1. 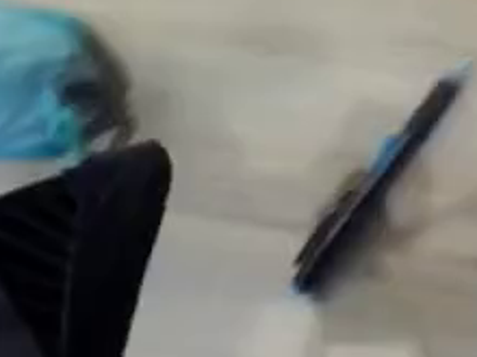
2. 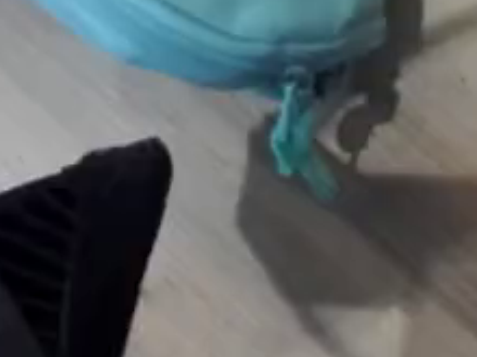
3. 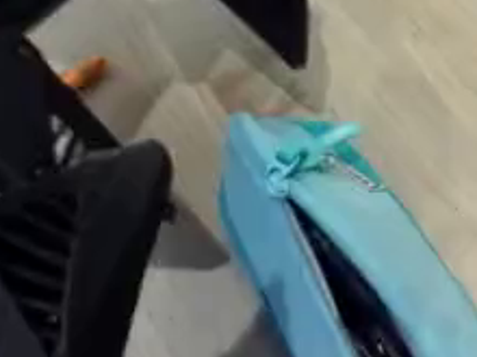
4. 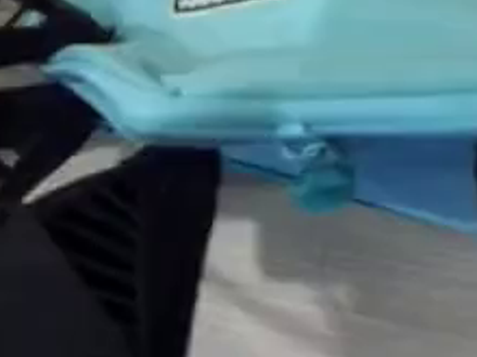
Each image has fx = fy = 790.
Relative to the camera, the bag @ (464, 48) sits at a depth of 20 cm.
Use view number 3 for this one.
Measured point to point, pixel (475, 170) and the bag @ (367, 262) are 14 cm apart.
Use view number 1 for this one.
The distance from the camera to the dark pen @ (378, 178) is 38 cm.
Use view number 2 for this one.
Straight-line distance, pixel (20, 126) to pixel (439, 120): 16 cm.
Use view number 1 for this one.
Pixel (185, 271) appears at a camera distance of 41 cm.
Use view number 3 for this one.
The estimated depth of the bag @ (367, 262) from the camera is 32 cm.
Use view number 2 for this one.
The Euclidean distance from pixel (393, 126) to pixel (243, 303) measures 8 cm.
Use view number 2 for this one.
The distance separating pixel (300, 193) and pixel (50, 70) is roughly 11 cm.
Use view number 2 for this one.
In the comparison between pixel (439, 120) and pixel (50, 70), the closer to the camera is pixel (439, 120).
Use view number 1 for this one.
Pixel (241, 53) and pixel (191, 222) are 9 cm apart.
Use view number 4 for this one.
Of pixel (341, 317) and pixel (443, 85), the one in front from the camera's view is pixel (443, 85).
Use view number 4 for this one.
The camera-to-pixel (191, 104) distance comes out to 20 cm.
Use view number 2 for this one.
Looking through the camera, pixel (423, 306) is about 26 cm away.
